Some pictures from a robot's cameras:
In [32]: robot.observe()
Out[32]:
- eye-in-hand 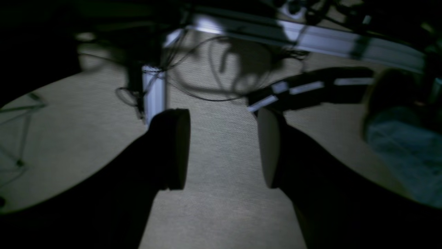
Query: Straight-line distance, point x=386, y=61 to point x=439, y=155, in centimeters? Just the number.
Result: 25.4
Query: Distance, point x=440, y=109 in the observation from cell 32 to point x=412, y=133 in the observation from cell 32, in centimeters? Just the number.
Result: 8.5
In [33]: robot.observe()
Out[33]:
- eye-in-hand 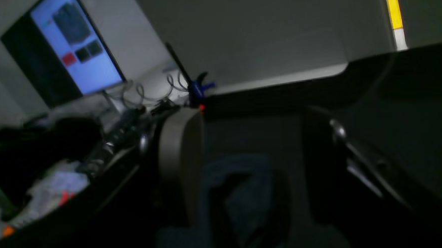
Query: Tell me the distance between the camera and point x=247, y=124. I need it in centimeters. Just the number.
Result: 62.2
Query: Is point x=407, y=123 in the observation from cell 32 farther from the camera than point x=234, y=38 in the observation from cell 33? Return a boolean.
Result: False
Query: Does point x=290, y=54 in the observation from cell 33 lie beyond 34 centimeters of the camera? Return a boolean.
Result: True
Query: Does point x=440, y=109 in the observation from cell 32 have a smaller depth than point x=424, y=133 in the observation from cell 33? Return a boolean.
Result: False
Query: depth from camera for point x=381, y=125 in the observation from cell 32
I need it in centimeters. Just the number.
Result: 56.8
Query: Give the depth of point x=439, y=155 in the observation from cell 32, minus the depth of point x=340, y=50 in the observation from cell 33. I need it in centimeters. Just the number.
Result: -19.4
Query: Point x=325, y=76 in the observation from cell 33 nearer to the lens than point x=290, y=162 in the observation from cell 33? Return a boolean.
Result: False
